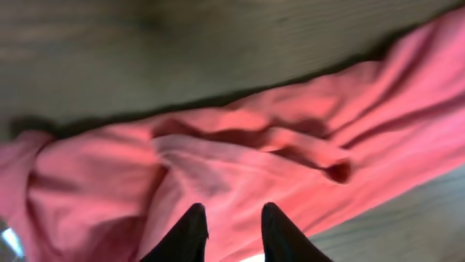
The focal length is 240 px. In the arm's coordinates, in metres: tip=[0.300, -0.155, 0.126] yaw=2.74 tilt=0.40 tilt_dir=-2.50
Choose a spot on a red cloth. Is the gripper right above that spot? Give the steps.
Red cloth: pixel (217, 160)
Spot straight below the gripper: (206, 156)
Error right in the picture ≈ 0.010 m
Error up in the picture ≈ -0.003 m
Picture right, in the arm's axes = (cos(yaw), sin(yaw)) = (cos(2.74), sin(2.74)) = (-0.920, 0.391)
Picture up, in the arm's axes = (-sin(yaw), cos(yaw)) = (-0.391, -0.920)
Move = error right * picture right + error up * picture up = 0.010 * (-0.920, 0.391) + (-0.003) * (-0.391, -0.920) = (-0.008, 0.007) m
Target = tip + move = (0.300, -0.155) + (-0.008, 0.007) = (0.292, -0.148) m
Distance to move = sqrt((-0.008)^2 + 0.007^2) = 0.011 m
Lined up (within 0.02 m)? 0.011 < 0.02, so yes
